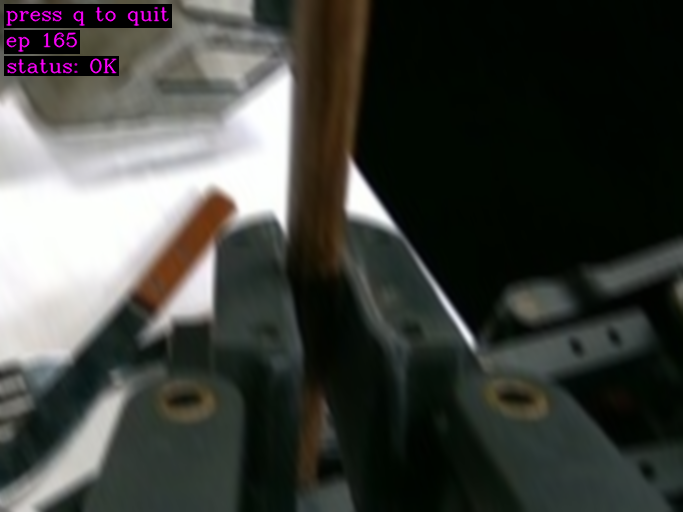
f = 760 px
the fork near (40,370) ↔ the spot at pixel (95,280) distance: 0.050 m.
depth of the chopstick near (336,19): 0.070 m.
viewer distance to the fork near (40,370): 0.224 m.
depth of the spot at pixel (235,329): 0.080 m.
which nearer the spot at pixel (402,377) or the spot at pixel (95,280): The spot at pixel (402,377).
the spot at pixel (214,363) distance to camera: 0.078 m.
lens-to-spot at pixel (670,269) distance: 0.188 m.
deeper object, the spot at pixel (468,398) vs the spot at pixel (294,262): The spot at pixel (294,262).
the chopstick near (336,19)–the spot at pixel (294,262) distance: 0.034 m.
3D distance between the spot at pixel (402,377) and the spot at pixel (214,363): 0.019 m.
